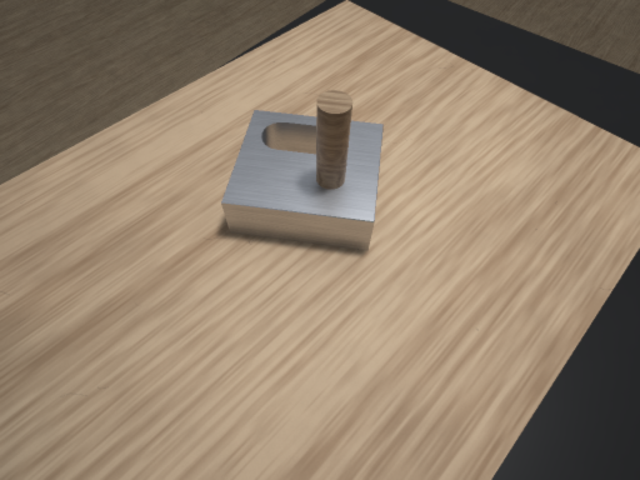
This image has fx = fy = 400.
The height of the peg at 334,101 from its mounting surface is 7 cm.
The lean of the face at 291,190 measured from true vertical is 90 degrees.
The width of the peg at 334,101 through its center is 2 cm.
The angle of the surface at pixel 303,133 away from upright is 0 degrees.
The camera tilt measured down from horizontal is 57 degrees.
